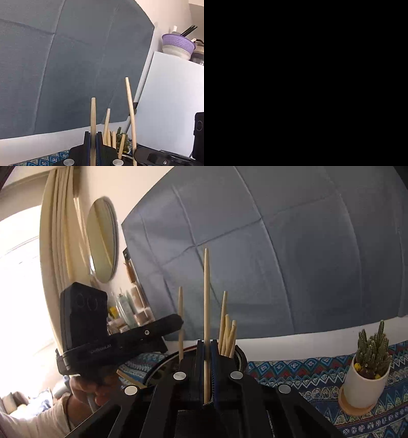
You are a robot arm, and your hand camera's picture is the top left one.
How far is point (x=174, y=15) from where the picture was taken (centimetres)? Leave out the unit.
101.8
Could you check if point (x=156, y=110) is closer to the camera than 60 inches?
Yes.
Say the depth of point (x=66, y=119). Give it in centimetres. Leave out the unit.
45.1
